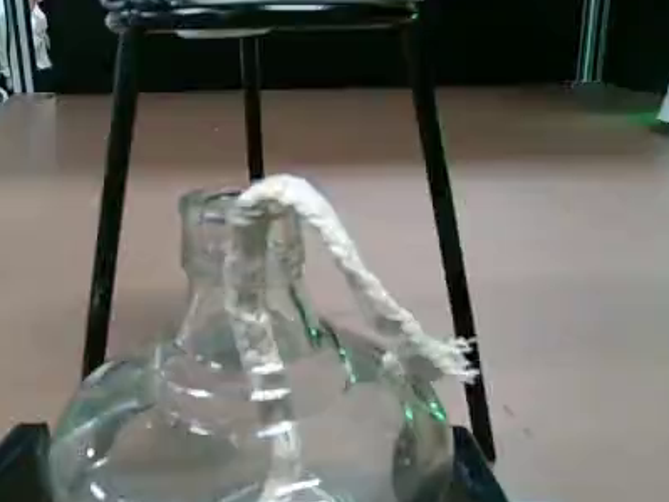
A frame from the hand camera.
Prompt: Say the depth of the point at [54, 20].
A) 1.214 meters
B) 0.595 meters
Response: A)

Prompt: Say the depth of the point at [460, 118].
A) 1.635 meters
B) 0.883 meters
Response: B)

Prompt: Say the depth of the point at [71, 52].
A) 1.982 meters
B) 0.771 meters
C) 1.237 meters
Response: C)

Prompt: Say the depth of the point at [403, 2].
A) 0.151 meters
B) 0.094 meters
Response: A)

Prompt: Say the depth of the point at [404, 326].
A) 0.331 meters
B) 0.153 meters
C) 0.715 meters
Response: B)

